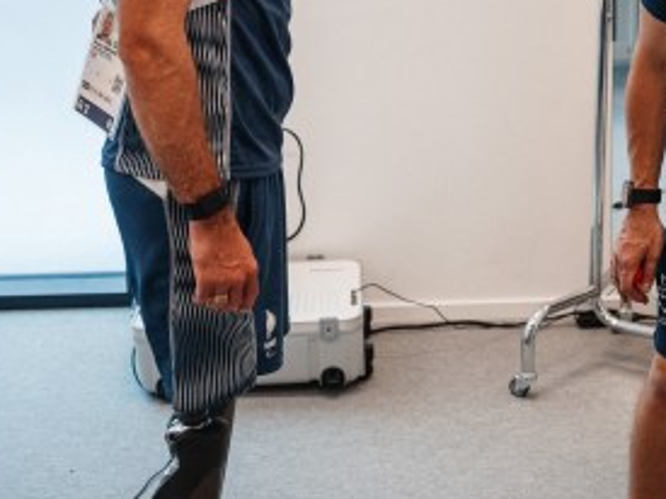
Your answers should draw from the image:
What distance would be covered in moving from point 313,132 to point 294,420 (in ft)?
2.47

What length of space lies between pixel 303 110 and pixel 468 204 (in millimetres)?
468

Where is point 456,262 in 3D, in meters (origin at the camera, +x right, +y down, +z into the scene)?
(0.31, 0.03, 3.58)

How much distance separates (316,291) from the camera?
3325mm

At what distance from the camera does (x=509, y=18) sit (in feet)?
11.1

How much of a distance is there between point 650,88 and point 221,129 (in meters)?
0.63

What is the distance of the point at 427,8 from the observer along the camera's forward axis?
3.39 metres

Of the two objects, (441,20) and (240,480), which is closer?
(240,480)

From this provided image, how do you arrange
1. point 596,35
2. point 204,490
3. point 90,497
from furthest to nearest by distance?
point 596,35
point 90,497
point 204,490

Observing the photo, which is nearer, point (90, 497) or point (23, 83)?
point (90, 497)

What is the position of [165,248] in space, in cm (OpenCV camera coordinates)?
(-22, 0, 193)

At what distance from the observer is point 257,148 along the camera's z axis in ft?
6.41

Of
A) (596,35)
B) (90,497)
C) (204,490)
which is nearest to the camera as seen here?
(204,490)

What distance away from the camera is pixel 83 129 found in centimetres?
374

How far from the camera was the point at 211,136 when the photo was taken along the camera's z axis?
6.21ft

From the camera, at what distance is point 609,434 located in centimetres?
294

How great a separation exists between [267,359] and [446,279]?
5.14ft

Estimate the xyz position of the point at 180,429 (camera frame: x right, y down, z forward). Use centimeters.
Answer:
(-20, 24, 201)

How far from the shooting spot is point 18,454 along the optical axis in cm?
304

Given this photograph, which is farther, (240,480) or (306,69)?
(306,69)

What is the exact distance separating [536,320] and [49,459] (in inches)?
41.3

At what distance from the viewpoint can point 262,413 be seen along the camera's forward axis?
3.16m

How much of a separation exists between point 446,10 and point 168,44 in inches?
68.6
